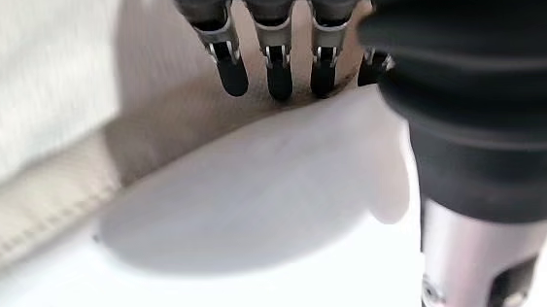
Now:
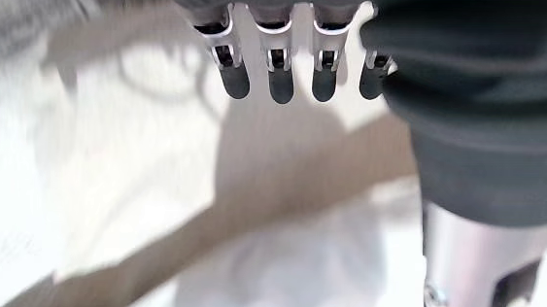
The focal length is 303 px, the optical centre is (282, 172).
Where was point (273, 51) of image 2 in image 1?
on the gripper
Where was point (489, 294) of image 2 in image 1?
on the gripper
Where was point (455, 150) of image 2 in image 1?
on the gripper
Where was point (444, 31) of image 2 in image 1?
on the gripper
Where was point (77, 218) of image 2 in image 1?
out of view
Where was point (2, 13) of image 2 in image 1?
out of view
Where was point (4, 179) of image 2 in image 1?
out of view
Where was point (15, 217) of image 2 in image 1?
out of view
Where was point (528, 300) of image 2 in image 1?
on the gripper
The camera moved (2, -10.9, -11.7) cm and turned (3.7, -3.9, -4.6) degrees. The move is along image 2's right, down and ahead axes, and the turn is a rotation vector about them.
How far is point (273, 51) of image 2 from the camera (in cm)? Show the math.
Match in image 1: it moves with the camera, so can't triangulate
Depth by eye: about 14.6 cm
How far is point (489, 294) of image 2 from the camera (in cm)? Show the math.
Match in image 1: it moves with the camera, so can't triangulate
Depth by eye: about 7.7 cm
